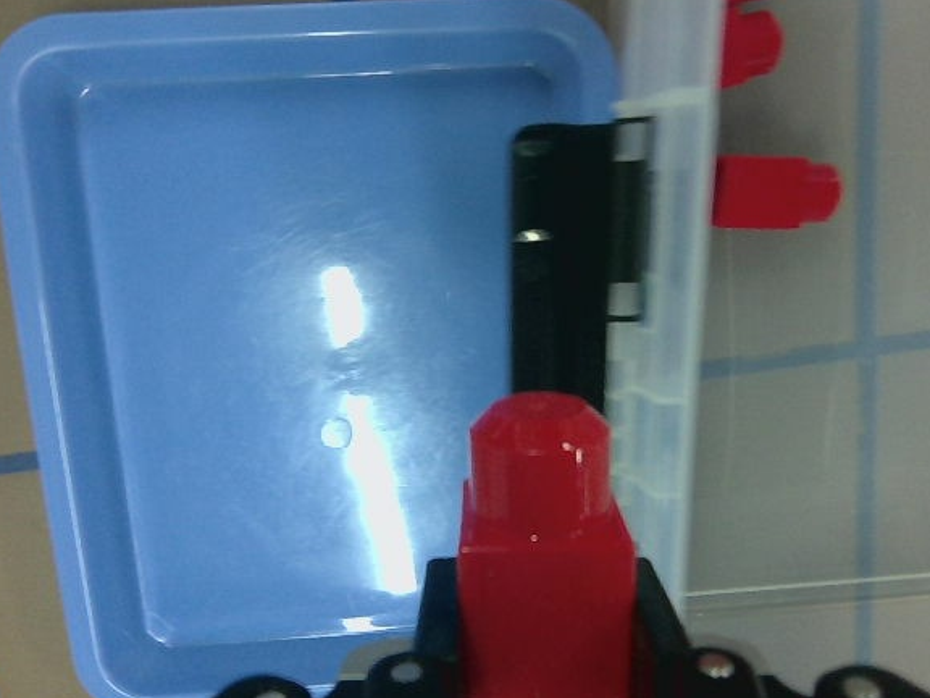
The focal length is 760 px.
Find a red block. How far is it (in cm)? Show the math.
Pixel: (540, 556)
Edge pixels: (459, 555), (635, 555)
Span in pixels = 635 - 459 = 176 px
Actual span ≈ 3.0 cm
Depth = focal length * actual span / span in pixels = 760 * 3.0 / 176 = 13.0 cm
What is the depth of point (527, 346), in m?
0.235
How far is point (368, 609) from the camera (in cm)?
41.0
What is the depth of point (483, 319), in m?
0.368
